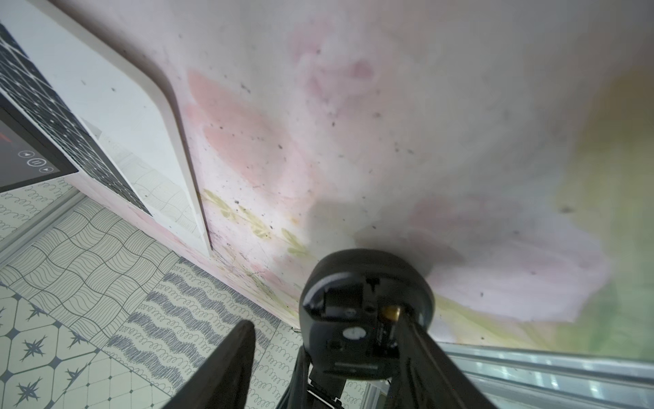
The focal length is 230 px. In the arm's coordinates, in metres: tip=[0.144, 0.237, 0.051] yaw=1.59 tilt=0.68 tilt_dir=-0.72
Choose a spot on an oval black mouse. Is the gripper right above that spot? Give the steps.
Oval black mouse: pixel (368, 283)
Spot straight below the gripper: (332, 314)
Gap right in the image: about 0.008 m
Gap up in the image: about 0.013 m
Image right, in the arm's axes = (cos(yaw), sin(yaw)) = (cos(1.59), sin(1.59)) = (-0.019, 1.000)
Image up, in the arm's axes = (-sin(yaw), cos(yaw)) = (-1.000, -0.019)
Move = gap right * image right + gap up * image up = 0.008 * (-0.019, 1.000) + 0.013 * (-1.000, -0.019) = (-0.013, 0.008) m
Target = tip + move = (0.144, 0.237) + (-0.013, 0.008) = (0.131, 0.245) m
Distance to move = sqrt((-0.013)^2 + 0.008^2) = 0.015 m
Lined up (within 0.02 m)? 0.015 < 0.02, so yes
